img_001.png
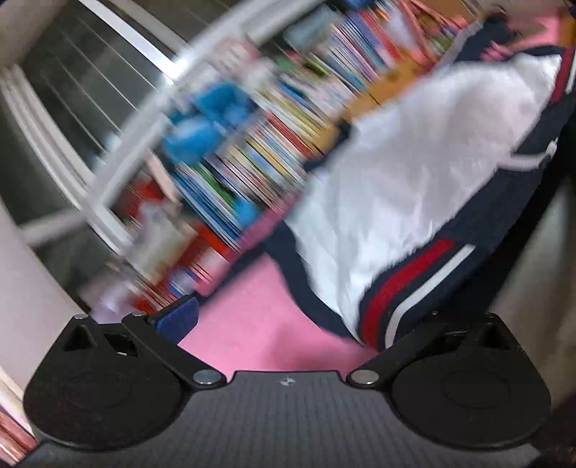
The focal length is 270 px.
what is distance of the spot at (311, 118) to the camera Approximately 781mm
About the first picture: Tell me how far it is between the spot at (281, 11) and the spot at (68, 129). Approximately 1057mm
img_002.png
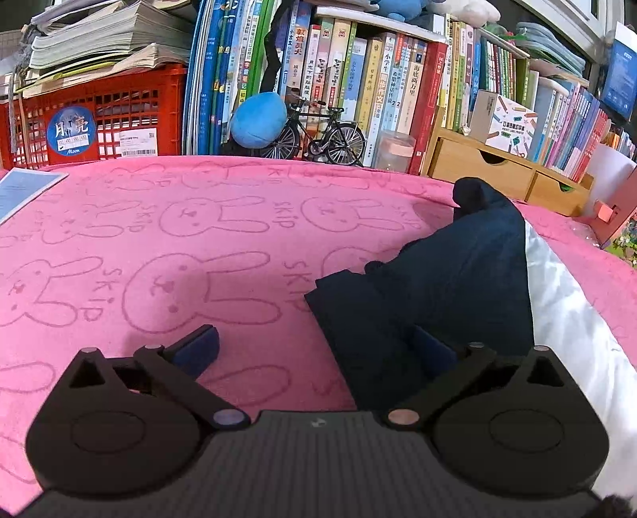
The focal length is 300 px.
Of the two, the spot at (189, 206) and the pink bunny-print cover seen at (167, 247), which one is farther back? The spot at (189, 206)
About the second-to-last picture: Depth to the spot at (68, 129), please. Approximately 868mm
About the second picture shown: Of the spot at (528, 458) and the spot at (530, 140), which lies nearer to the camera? The spot at (528, 458)
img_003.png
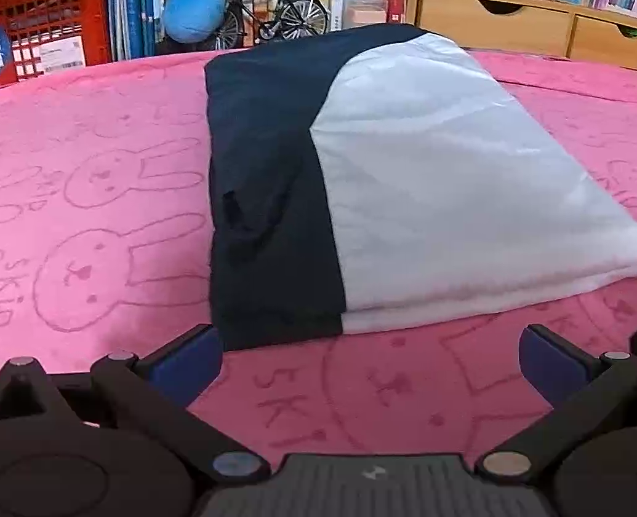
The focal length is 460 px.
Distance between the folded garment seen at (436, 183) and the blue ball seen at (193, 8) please Approximately 362mm
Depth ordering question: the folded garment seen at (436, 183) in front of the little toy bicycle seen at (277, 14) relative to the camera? Yes
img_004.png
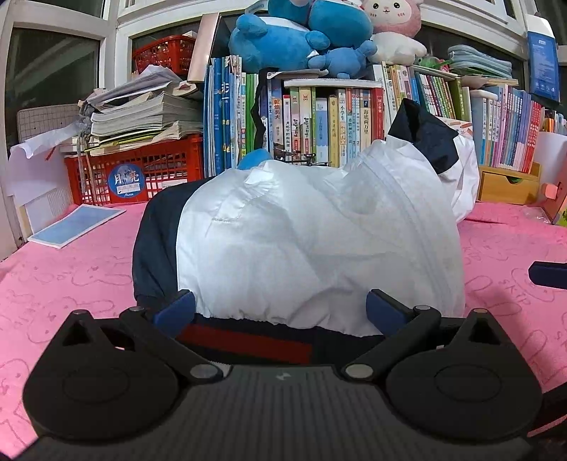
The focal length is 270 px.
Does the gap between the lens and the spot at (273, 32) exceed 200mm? Yes
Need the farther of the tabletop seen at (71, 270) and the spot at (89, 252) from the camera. The spot at (89, 252)
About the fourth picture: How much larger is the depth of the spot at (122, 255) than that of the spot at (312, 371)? Approximately 248mm
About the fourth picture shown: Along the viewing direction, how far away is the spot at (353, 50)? Approximately 447mm
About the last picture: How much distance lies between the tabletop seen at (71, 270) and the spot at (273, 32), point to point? Approximately 531mm
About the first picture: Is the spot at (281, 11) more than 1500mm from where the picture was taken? No
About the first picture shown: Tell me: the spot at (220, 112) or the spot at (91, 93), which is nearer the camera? The spot at (220, 112)
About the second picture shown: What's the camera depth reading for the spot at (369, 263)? Approximately 227mm
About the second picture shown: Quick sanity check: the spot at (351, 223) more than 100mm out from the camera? Yes
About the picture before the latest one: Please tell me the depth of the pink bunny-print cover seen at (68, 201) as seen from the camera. Approximately 275mm
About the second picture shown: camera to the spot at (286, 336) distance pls Approximately 163mm
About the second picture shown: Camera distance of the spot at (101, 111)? Approximately 286mm
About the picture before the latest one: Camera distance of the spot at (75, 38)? Approximately 430mm
